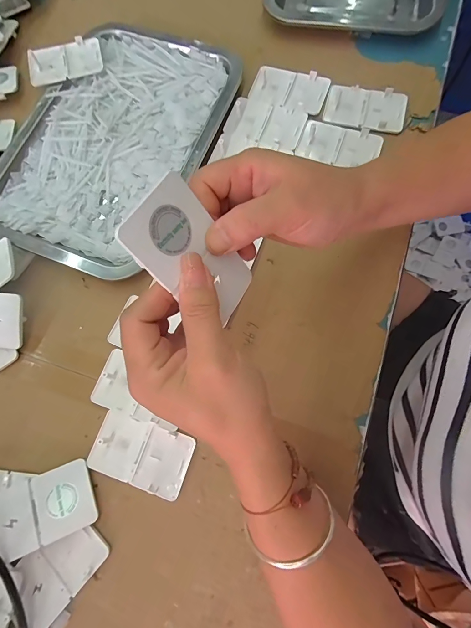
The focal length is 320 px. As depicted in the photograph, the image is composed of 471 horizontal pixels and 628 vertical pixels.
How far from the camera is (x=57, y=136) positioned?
37.2 centimetres

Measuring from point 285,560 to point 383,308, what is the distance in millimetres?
219

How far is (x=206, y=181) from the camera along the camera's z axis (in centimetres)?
19.2

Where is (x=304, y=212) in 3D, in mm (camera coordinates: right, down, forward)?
(39, -58, 184)

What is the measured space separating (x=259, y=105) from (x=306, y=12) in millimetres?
156

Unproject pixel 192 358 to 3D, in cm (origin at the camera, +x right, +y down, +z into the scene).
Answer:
(-2.3, 2.4, 17.0)

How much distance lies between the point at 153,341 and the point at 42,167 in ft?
1.032

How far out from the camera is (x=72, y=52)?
15.52 inches

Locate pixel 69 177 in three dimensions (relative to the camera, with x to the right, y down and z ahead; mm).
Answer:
(-184, -150, 358)

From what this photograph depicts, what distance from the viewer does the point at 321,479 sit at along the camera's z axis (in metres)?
0.270

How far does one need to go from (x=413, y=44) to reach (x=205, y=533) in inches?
22.02

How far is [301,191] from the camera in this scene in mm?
183

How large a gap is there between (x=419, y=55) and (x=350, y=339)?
13.86 inches

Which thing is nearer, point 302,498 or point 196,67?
point 302,498

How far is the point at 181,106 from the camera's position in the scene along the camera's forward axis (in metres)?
0.376

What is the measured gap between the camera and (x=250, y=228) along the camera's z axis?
0.180 m

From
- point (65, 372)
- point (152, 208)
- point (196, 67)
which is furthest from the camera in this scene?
point (196, 67)

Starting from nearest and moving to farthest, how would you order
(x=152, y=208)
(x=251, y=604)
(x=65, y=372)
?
(x=152, y=208)
(x=251, y=604)
(x=65, y=372)

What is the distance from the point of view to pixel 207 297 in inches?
6.84

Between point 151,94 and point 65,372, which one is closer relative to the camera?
point 65,372

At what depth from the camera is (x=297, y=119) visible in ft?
1.195

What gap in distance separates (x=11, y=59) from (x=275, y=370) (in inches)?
20.77

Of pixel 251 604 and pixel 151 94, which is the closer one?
pixel 251 604
